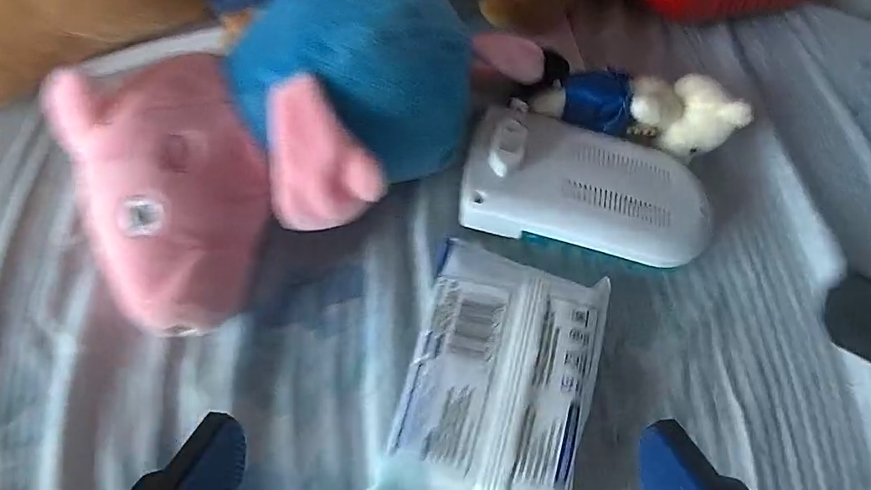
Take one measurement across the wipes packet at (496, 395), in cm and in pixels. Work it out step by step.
Real span ≈ 6.7 cm
Edges: (407, 374), (587, 417)
Span in pixels = √((587 - 407)² + (417 - 374)²) = 185 px
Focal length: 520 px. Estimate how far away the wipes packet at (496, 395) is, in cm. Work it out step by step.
Depth = focal length × real span / span in pixels = 520 × 6.7 / 185 = 18.8 cm
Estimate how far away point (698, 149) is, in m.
0.237
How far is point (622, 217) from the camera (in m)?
0.211
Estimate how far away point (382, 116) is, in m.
0.181
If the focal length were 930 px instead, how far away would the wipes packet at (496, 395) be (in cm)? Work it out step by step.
Depth = focal length × real span / span in pixels = 930 × 6.7 / 185 = 33.7 cm
